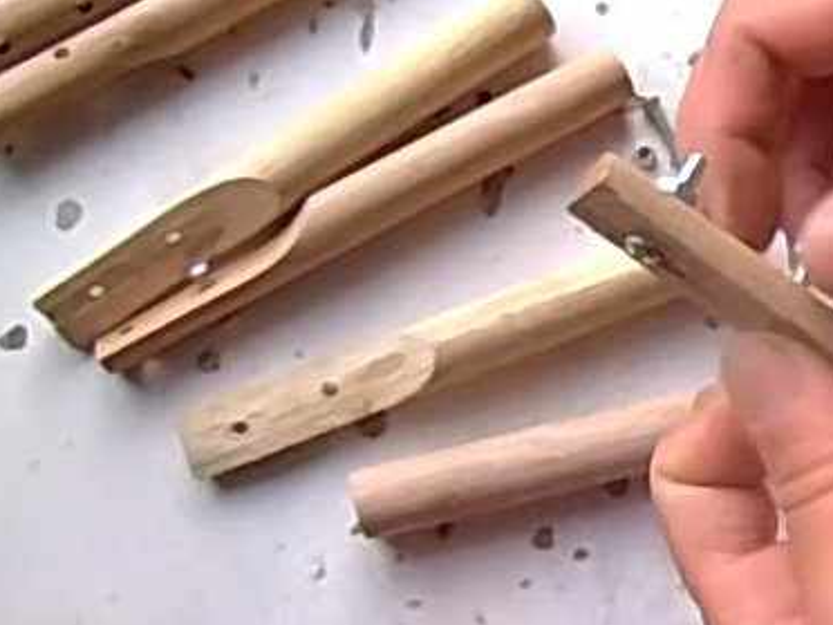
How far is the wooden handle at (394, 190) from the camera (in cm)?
43.0
